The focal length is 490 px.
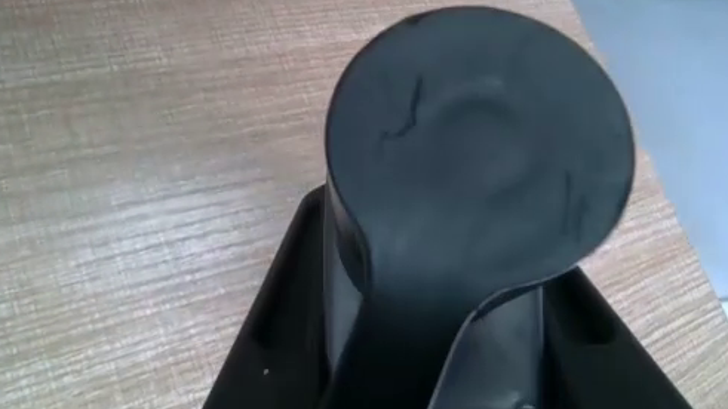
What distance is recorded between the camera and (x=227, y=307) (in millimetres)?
170

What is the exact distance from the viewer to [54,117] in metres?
0.169

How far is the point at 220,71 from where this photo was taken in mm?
197

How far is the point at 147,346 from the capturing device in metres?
0.157

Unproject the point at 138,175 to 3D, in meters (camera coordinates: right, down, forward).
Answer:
(-0.080, -0.010, 0.173)

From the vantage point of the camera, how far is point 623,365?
0.077 metres

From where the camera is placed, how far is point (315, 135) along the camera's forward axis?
8.02 inches

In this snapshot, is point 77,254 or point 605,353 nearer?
point 605,353

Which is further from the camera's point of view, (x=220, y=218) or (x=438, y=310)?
(x=220, y=218)

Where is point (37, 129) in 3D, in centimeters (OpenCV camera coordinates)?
(-11.2, -2.6, 16.6)

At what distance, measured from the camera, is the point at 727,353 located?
25.0cm

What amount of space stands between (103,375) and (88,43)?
120mm

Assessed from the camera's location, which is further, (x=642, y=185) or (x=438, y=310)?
(x=642, y=185)

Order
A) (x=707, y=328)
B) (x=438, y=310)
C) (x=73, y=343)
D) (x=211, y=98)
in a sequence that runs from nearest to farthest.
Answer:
1. (x=438, y=310)
2. (x=73, y=343)
3. (x=211, y=98)
4. (x=707, y=328)

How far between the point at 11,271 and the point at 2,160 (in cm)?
3.8

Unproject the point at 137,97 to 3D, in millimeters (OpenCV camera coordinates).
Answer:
(-85, -40, 182)

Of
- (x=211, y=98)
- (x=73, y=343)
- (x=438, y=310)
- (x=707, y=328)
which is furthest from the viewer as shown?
(x=707, y=328)

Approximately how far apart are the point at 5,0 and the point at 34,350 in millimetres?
124

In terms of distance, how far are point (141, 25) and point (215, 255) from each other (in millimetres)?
96

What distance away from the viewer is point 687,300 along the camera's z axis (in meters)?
0.253

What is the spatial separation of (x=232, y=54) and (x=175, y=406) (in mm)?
137

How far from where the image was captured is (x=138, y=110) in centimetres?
18.0

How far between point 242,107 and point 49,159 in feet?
0.231
